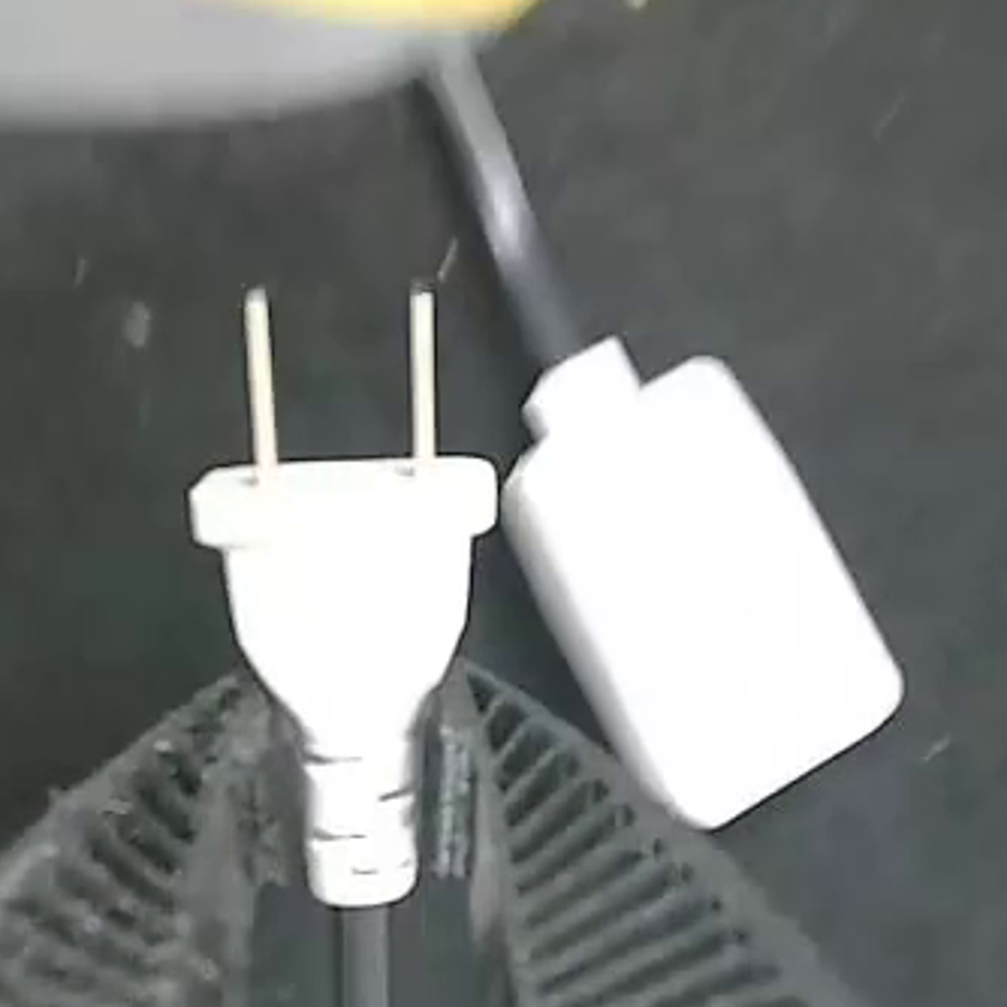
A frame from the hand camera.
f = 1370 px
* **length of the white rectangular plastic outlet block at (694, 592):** 57 mm
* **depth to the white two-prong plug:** 110 mm
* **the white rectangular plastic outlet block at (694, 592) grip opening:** 34 mm
